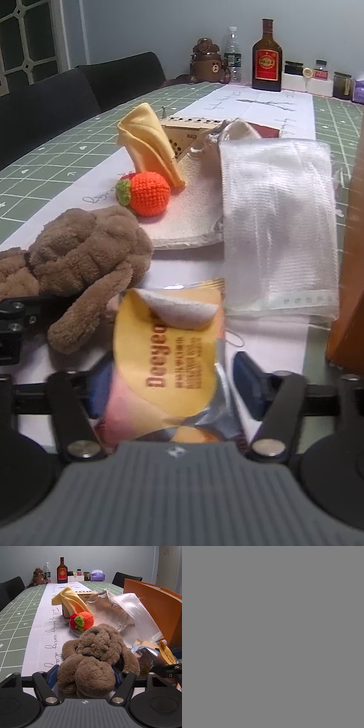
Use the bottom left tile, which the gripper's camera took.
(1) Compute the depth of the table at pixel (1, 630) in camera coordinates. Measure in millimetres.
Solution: Around 261 millimetres
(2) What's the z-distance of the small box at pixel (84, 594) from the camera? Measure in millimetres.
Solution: Around 296 millimetres
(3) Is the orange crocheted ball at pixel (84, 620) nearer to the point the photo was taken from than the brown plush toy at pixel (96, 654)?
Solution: No
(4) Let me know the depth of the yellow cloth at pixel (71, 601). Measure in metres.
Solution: Around 0.26 metres
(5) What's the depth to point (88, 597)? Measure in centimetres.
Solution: Around 30 centimetres
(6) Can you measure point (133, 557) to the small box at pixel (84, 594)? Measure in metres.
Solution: Around 1.33 metres
